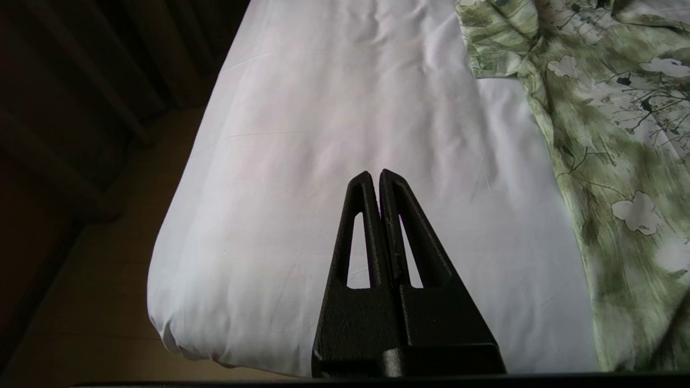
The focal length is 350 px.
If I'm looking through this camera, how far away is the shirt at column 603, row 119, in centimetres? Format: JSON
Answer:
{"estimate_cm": 38.3}
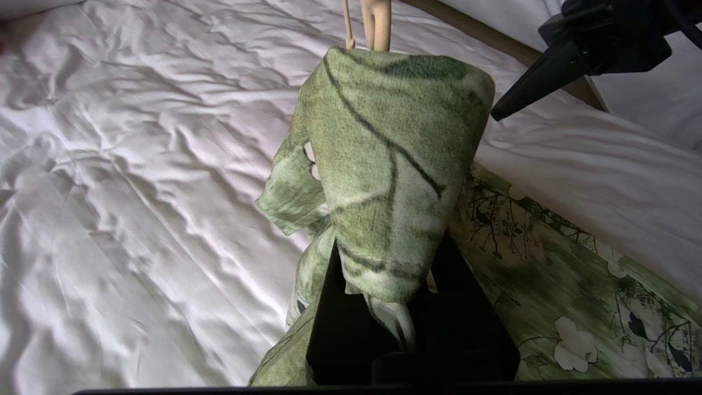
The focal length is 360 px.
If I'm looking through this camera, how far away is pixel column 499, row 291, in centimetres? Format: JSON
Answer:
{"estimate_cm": 35.1}
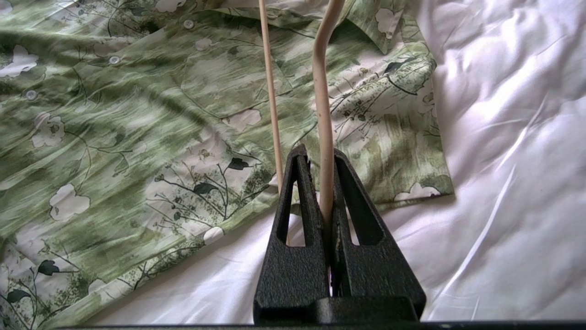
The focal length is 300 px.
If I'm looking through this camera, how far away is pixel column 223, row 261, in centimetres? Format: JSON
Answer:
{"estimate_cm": 29.4}
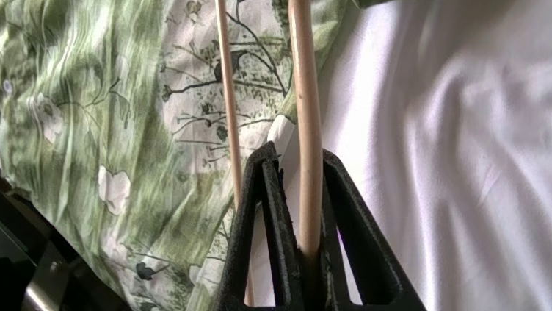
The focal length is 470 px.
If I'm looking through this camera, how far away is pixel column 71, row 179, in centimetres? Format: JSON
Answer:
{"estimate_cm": 39.1}
